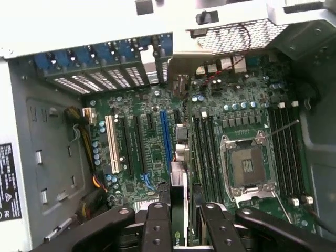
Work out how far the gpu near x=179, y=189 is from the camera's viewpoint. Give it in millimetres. 138 millimetres
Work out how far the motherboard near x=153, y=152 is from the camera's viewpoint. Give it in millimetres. 316 millimetres
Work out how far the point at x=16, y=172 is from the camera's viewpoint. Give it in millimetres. 174 millimetres
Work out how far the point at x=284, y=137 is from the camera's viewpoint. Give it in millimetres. 315 millimetres
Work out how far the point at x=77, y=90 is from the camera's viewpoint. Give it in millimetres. 282 millimetres
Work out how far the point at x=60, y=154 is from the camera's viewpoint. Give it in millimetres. 239 millimetres
